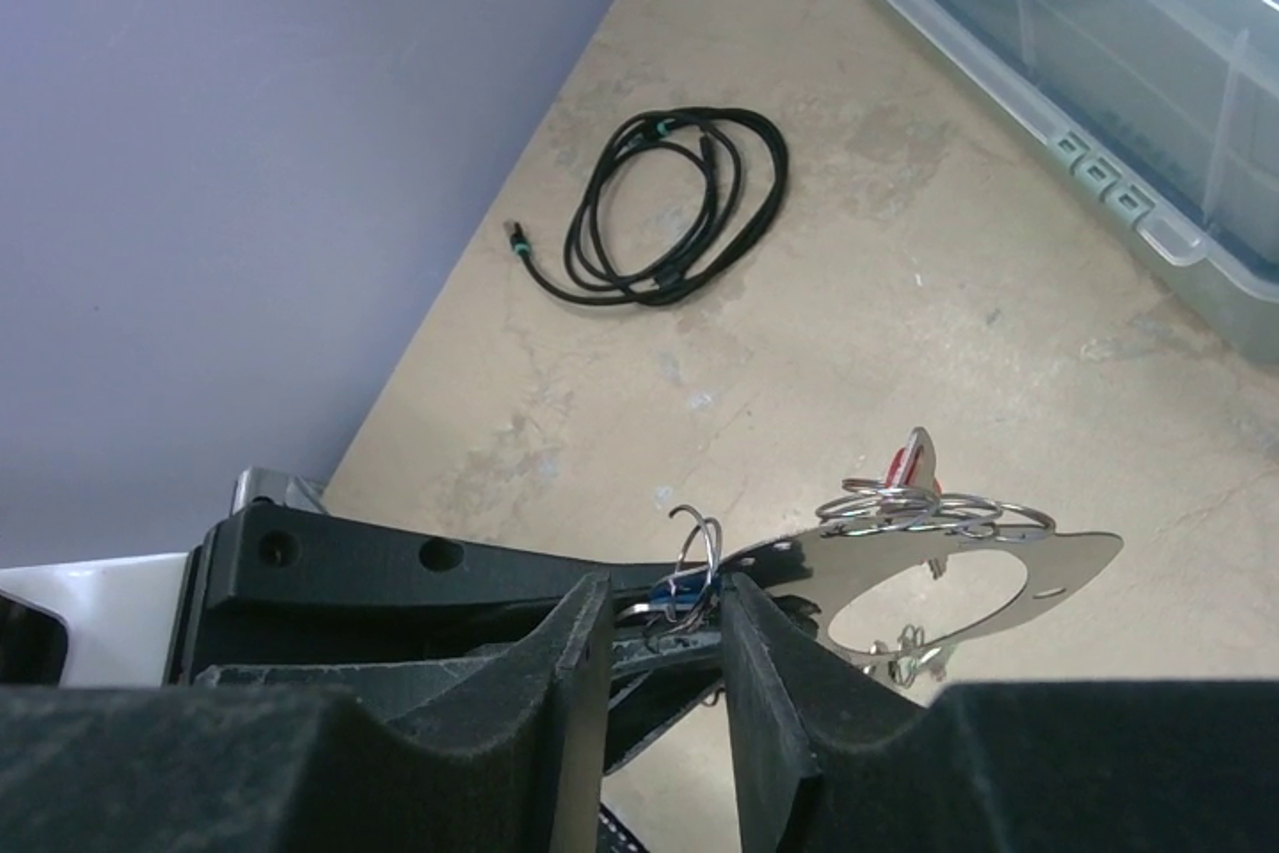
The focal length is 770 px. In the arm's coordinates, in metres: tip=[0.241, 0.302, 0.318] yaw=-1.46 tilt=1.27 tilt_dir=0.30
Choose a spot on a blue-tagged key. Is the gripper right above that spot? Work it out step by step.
Blue-tagged key: at (691, 587)
Spot straight below the gripper: (986, 692)
Error right in the image ≈ -0.006 m
Error up in the image ≈ 0.002 m
Image right, in the arm's axes = (cos(yaw), sin(yaw)) = (cos(-1.46), sin(-1.46)) = (0.111, -0.994)
Image up, in the arm's axes = (-sin(yaw), cos(yaw)) = (0.994, 0.111)
Move = error right × image right + error up × image up = -0.006 × (0.111, -0.994) + 0.002 × (0.994, 0.111) = (0.001, 0.006) m
New position = tip + move = (0.241, 0.302) + (0.001, 0.006) = (0.242, 0.308) m
Length of the move = √(0.001² + 0.006²) = 0.006 m
Lined up (within 0.02 m)? 0.006 < 0.02, so yes
